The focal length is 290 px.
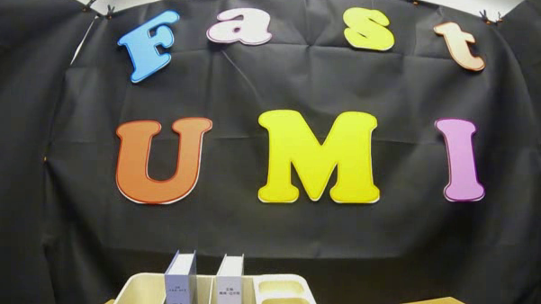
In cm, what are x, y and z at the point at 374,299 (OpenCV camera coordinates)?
(31.1, 46.4, 67.7)

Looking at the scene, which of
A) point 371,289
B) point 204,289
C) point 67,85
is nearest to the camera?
point 204,289

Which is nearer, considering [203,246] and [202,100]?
[203,246]

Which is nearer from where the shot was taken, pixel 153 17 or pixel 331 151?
pixel 331 151

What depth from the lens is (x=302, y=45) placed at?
0.89 meters

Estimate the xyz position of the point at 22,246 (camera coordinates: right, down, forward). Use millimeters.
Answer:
(-748, 267, 570)

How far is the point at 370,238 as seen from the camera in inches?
28.00

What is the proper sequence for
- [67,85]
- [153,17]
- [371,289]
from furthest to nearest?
[153,17], [67,85], [371,289]

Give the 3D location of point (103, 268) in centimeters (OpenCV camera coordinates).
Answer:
(-50.6, 37.2, 68.2)

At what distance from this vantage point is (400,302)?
671 millimetres

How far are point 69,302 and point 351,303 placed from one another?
0.90 m

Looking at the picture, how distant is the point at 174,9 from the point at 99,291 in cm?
118.9

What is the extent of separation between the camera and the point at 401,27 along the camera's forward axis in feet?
2.98

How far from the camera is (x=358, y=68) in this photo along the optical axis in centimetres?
85.5

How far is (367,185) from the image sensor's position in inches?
29.76

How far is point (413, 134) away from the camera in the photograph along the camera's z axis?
2.597ft

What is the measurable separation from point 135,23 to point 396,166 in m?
1.09

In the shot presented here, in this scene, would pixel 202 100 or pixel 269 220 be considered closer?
pixel 269 220

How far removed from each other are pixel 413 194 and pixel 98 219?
0.92 m

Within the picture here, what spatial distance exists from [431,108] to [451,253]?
20.16 inches

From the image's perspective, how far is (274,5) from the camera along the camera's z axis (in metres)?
0.96

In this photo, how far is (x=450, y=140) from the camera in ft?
2.44

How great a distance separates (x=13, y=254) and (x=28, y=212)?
155mm
